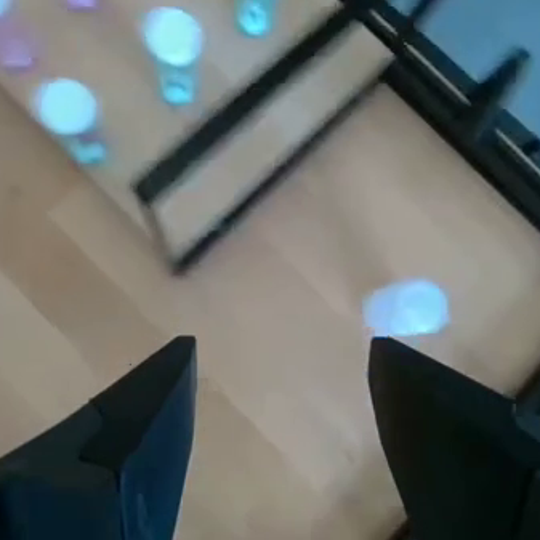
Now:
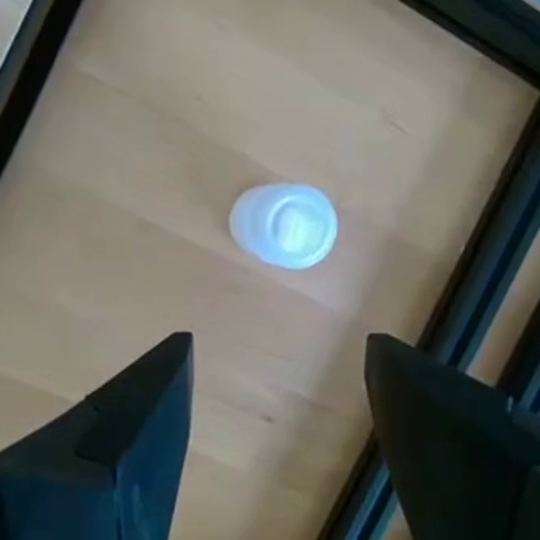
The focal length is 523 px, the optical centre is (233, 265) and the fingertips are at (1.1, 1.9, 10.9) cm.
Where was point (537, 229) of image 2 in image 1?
out of view
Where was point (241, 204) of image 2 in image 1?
[375, 296]
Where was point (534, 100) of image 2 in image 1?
out of view
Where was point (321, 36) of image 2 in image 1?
[456, 213]
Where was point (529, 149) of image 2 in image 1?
out of view
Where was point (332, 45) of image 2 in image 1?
[462, 220]
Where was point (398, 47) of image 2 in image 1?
[504, 233]
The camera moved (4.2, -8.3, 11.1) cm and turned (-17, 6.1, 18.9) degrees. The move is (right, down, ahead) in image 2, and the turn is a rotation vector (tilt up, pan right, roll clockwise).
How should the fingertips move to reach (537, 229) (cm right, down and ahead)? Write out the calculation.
In image 1: out of view, so can't triangulate
Depth by eye: about 25.6 cm
Right of the camera: about 15.1 cm
Down from the camera: about -1.7 cm
From the fingertips = (right, down, depth) - fingertips = (15.1, -1.7, 25.6) - (1.1, 1.9, 10.9) = (14.0, -3.6, 14.7) cm
Would the fingertips close on that exact spot? no
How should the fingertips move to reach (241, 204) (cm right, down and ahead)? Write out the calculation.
In image 1: (375, 296)
Lens distortion: small
Without the rotation = (375, 296) rotated by (17, -6.1, -18.9) degrees = (298, 102)
Parallax in y = 102 - 204 = -102 px
Pixels from centre = 102 - 265 = -163 px
Depth = (focal length * move down - pixels from centre * move ahead) / parallax = (523 * (-8.3) - (-163) * 11.1) / (-102) = (-4340.9 - (-1809.3)) / (-102) = -2531.6 / (-102) = 24.8 cm
Right of the camera = (x - centre x) * depth / focal length = (241 - 233) * 24.8 / 523 = 0.4 cm
Down from the camera = (y - centre y) * depth / focal length = (204 - 265) * 24.8 / 523 = -2.9 cm
From the fingertips = (right, down, depth) - fingertips = (0.4, -2.9, 24.8) - (1.1, 1.9, 10.9) = (-0.7, -4.8, 13.9) cm
Would the fingertips close on that exact spot? no
